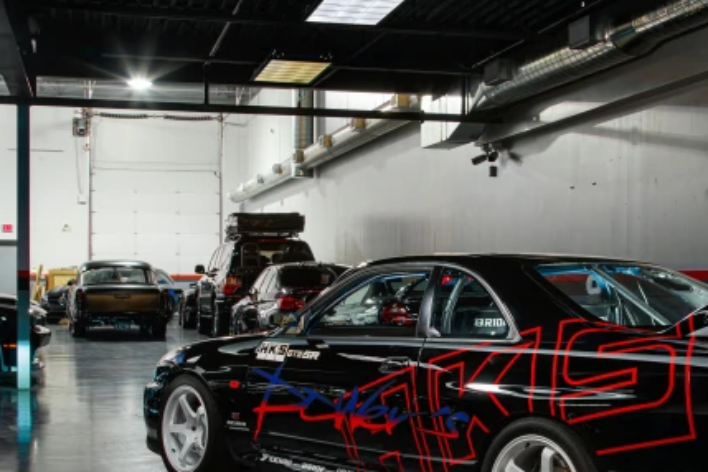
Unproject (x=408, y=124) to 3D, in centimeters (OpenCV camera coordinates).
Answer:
(87, -176, 1657)

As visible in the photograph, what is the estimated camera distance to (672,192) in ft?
31.1

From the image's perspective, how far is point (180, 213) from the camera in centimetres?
3335

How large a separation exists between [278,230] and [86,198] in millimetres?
15113

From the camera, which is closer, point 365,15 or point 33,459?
point 33,459

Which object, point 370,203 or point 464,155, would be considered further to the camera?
point 370,203

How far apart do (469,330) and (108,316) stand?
47.7ft

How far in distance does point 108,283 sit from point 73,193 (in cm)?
1446

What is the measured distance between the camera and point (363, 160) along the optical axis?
65.2ft

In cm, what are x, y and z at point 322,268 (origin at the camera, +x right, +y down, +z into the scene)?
(-43, 45, 1453)

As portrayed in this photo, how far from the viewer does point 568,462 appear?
13.1 ft

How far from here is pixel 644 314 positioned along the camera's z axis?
4584mm

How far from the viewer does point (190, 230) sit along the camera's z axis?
33370 millimetres

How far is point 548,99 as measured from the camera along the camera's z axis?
1184cm

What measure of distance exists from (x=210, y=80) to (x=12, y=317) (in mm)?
3704

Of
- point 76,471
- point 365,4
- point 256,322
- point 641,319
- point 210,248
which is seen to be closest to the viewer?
point 641,319

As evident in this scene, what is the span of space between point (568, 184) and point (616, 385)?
7833 millimetres

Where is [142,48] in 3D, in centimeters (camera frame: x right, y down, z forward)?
(-241, -214, 1226)

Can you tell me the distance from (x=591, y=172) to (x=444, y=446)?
23.1ft

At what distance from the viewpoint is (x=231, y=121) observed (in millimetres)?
33809

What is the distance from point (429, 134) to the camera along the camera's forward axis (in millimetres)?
14347

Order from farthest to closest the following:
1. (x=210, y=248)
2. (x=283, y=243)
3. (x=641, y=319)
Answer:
(x=210, y=248) > (x=283, y=243) > (x=641, y=319)

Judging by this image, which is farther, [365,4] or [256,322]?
[256,322]
